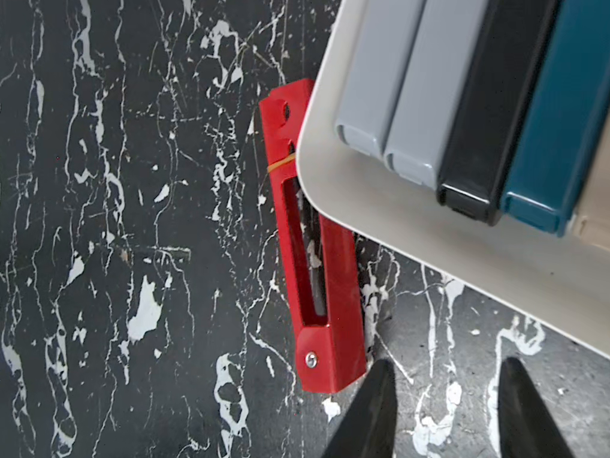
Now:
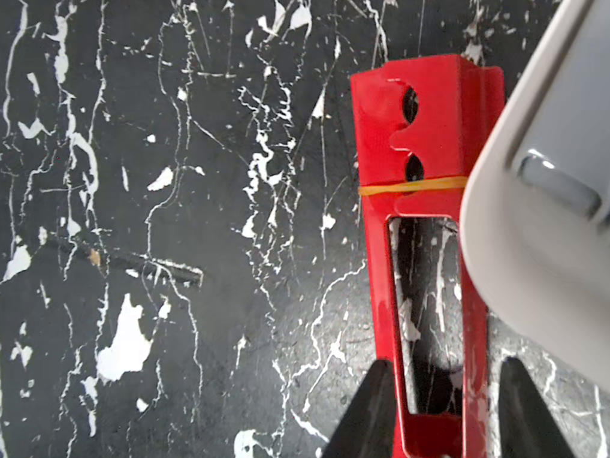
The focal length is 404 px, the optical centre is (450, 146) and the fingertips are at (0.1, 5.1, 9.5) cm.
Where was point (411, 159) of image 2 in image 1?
[292, 144]
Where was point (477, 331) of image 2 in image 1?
[335, 241]
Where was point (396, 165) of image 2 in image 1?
[282, 149]
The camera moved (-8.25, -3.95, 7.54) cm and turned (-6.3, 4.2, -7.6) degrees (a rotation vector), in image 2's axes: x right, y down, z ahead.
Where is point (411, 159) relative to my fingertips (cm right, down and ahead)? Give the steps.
Match in image 1: (292, 144)
Lens distortion: small
With the camera's turn undone = (292, 144) rotated by (6.3, -4.2, 7.6) degrees = (260, 75)
Disparity in x = 260 − 411 = -151 px
Pixels from centre = 260 − 450 = -190 px
Depth = (focal length × move right − pixels from centre × move ahead) / disparity = (404 × (-8.25) − (-190) × 7.54) / (-151) = (-3333 − (-1432.6)) / (-151) = -1900.4 / (-151) = 12.6 cm
Right of the camera = (x − centre x) × depth / focal length = (411 − 450) × 12.6 / 404 = -1.2 cm
Down from the camera = (y − centre y) × depth / focal length = (159 − 146) × 12.6 / 404 = 0.4 cm
Offset = (right, down, depth) − fingertips = (-1.2, 0.4, 12.6) − (0.1, 5.1, 9.5) = (-1.3, -4.7, 3.1) cm
Between the fingers? no
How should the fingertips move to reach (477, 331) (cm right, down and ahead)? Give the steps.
Match in image 1: (335, 241)
Lens distortion: small
With the camera's turn undone = (335, 241) rotated by (6.3, -4.2, 7.6) degrees = (296, 179)
Disparity in x = 296 − 477 = -181 px
Pixels from centre = 296 − 450 = -154 px
Depth = (focal length × move right − pixels from centre × move ahead) / disparity = (404 × (-8.25) − (-154) × 7.54) / (-181) = (-3333 − (-1161.16)) / (-181) = -2171.84 / (-181) = 12.0 cm
Right of the camera ≈ 0.8 cm
Down from the camera ≈ 5.1 cm
Offset = (right, down, depth) − fingertips = (0.8, 5.1, 12.0) − (0.1, 5.1, 9.5) = (0.7, 0.0, 2.5) cm
Between the fingers? no
